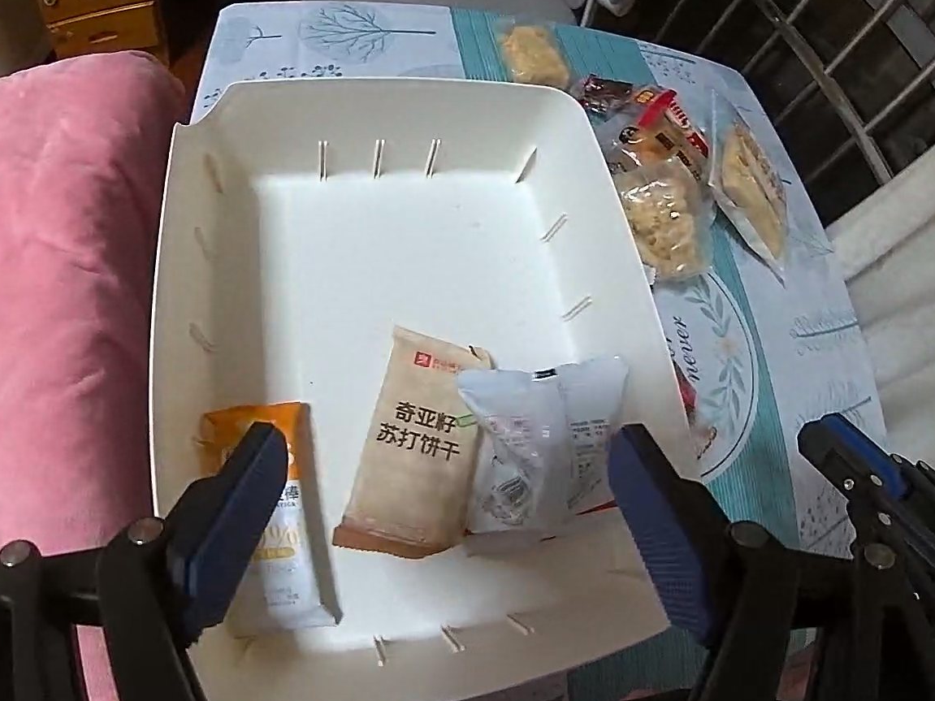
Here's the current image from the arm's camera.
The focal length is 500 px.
Give the depth of the white tray at pixel (185, 270) relative to the camera. Use a full sentence.
Measured from the camera, the white tray at pixel (185, 270) is 234 millimetres away.
How wide is the tan cracker packet at pixel (412, 447) where the fingers would close on it? Use a full sentence.
The real width of the tan cracker packet at pixel (412, 447) is roughly 60 millimetres.
Distance of the white pouch at pixel (526, 441) from the lens? Use a full sentence.
The white pouch at pixel (526, 441) has a depth from the camera of 226 millimetres.
Judging from the image, how far is the white pouch at pixel (526, 441) from the tan cracker packet at pixel (412, 447)? Use a full sentence.
The distance from the white pouch at pixel (526, 441) to the tan cracker packet at pixel (412, 447) is 65 millimetres.
Report the point-to-point distance between the white tray at pixel (185, 270) and the orange oat bar at pixel (291, 530). Use a full sentence.
The direct distance between the white tray at pixel (185, 270) and the orange oat bar at pixel (291, 530) works out to 142 millimetres.
Depth-wise, which is further back, the tan cracker packet at pixel (412, 447) or the orange oat bar at pixel (291, 530)? Use a full sentence.
Between the tan cracker packet at pixel (412, 447) and the orange oat bar at pixel (291, 530), the object deeper in the scene is the tan cracker packet.
